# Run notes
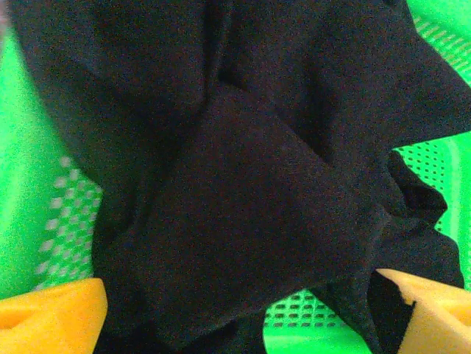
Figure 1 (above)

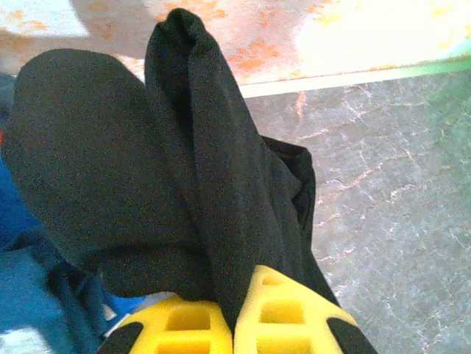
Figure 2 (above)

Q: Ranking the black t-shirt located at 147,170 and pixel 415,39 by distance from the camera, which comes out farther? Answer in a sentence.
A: Comparing how far the black t-shirt located at 147,170 and pixel 415,39 are from the camera, the farther is pixel 415,39.
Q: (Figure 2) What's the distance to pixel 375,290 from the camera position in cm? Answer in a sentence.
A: The image puts pixel 375,290 at a depth of 31.5 cm.
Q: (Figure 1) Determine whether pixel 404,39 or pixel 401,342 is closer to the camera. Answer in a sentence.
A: Of pixel 404,39 and pixel 401,342, the lower depth value goes to pixel 401,342.
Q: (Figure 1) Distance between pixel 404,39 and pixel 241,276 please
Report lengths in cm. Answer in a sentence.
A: From pixel 404,39 to pixel 241,276 it is 10.5 cm.
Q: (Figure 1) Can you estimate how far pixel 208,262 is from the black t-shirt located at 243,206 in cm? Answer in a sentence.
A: Between the black t-shirt located at 243,206 and pixel 208,262, the distance is 2.1 cm.
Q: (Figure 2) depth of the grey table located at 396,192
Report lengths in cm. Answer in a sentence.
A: The distance from the camera to the grey table located at 396,192 comes out to 35.2 cm.
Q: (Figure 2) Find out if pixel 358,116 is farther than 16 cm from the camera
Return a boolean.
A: true
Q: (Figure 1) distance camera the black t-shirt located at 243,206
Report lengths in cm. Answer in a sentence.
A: The black t-shirt located at 243,206 lies at roughly 9.0 cm from the camera.
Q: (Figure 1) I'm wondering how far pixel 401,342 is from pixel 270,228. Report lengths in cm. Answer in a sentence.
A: Measured in 3D, the distance from pixel 270,228 to pixel 401,342 is 4.5 cm.
